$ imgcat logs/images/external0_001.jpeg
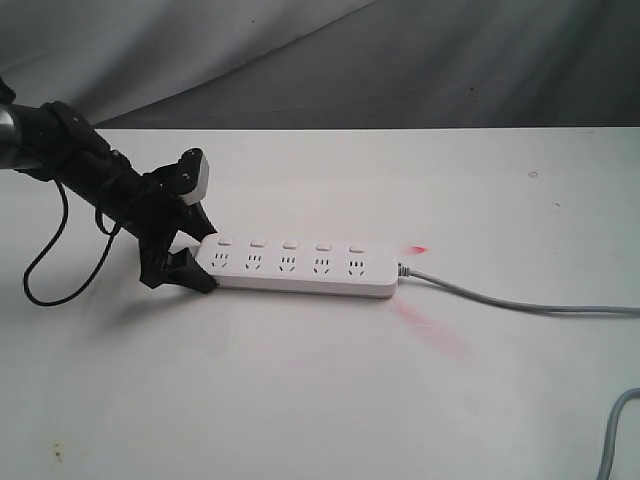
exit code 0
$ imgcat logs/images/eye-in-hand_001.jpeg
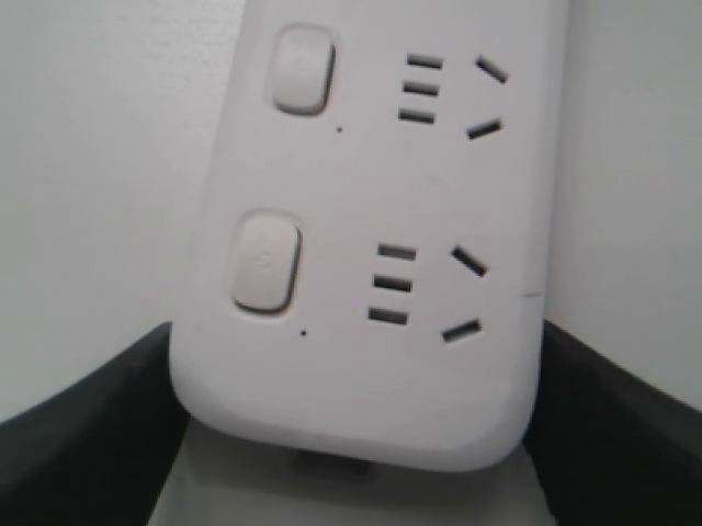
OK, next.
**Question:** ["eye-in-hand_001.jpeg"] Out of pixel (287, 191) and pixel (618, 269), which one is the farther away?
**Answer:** Pixel (618, 269) is more distant.

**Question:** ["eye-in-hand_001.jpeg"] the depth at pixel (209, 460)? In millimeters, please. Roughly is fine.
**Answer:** Pixel (209, 460) sits about 122 mm away.

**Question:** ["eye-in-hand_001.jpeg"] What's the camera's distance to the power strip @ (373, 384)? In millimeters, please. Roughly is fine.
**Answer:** Close to 93 mm.

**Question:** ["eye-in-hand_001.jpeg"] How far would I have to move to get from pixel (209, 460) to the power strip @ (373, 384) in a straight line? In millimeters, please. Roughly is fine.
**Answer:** Approximately 52 mm.

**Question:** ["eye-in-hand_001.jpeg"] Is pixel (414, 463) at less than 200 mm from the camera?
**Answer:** yes

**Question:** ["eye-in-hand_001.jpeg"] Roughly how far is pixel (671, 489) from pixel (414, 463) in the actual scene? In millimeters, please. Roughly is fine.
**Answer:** 38 mm or so.

